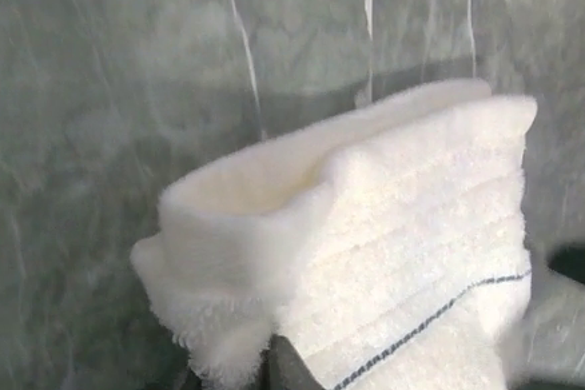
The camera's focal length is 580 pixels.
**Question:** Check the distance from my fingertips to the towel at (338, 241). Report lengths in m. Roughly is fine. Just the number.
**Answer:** 0.04

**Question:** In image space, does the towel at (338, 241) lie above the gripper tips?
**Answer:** yes

